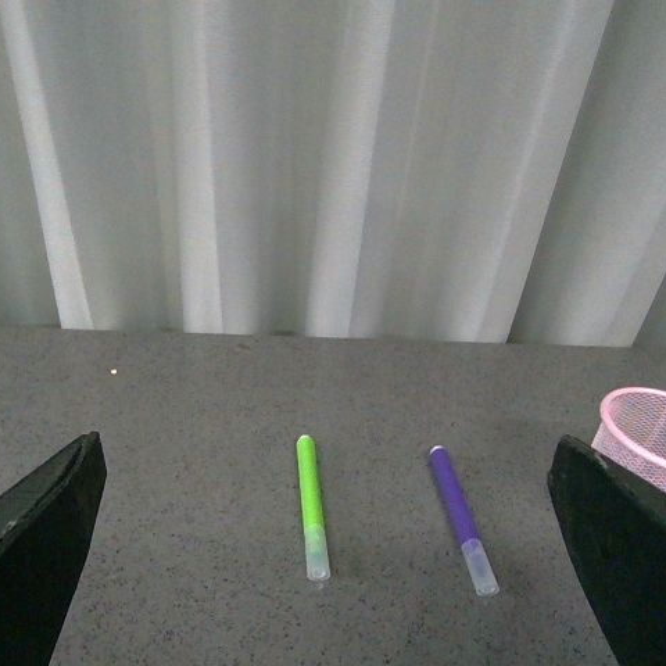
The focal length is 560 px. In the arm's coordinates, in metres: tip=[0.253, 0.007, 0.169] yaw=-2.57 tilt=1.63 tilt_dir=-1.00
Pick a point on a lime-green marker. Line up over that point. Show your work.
Lime-green marker: pixel (311, 508)
Spot straight below the gripper: below the image
Offset right in the image ≈ 0.028 m
Offset up in the image ≈ 0.238 m
Image right, in the arm's axes = (cos(yaw), sin(yaw)) = (cos(-2.57), sin(-2.57)) = (-0.841, -0.541)
Image up, in the arm's axes = (-sin(yaw), cos(yaw)) = (0.541, -0.841)
Move = offset right * image right + offset up * image up = 0.028 * (-0.841, -0.541) + 0.238 * (0.541, -0.841) = (0.105, -0.215) m
Goal = tip + move = (0.253, 0.007) + (0.105, -0.215) = (0.358, -0.208) m
Length of the move = sqrt(0.105^2 + (-0.215)^2) = 0.239 m
Lined up before moving (within 0.02 m)? 0.239 >= 0.02, so no
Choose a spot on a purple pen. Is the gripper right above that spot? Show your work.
Purple pen: pixel (462, 516)
Spot straight below the gripper: below the image
Offset right in the image ≈ 0.143 m
Offset up in the image ≈ 0.234 m
Image right, in the arm's axes = (cos(yaw), sin(yaw)) = (cos(-2.57), sin(-2.57)) = (-0.841, -0.541)
Image up, in the arm's axes = (-sin(yaw), cos(yaw)) = (0.541, -0.841)
Move = offset right * image right + offset up * image up = 0.143 * (-0.841, -0.541) + 0.234 * (0.541, -0.841) = (0.006, -0.274) m
Goal = tip + move = (0.253, 0.007) + (0.006, -0.274) = (0.259, -0.267) m
Length of the move = sqrt(0.006^2 + (-0.274)^2) = 0.274 m
Lined up (within 0.02 m)? 0.274 >= 0.02, so no
